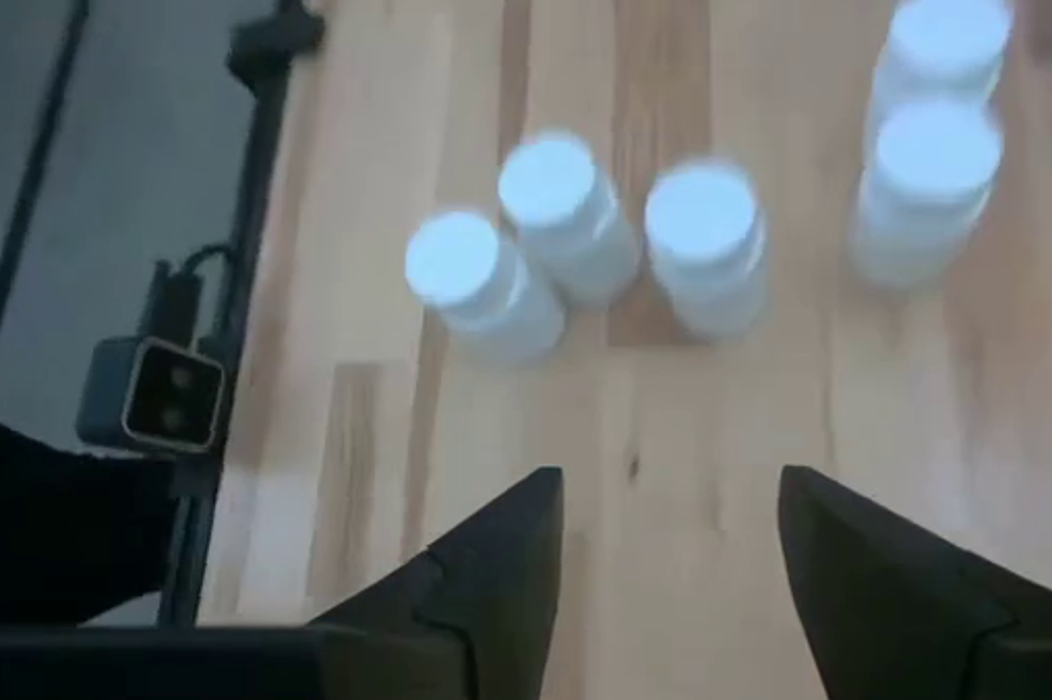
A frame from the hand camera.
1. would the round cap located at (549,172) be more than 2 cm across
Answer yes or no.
Yes
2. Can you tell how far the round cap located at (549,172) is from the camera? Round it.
Approx. 23 cm
